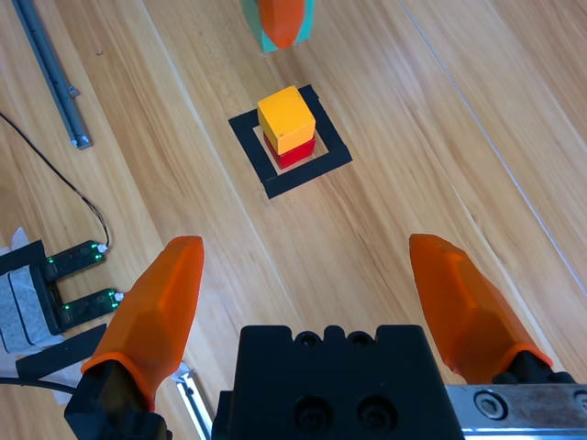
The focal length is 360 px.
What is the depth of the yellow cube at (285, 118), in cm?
32.2
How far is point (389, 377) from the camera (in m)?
0.070
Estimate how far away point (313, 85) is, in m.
0.411
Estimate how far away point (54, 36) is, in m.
0.405
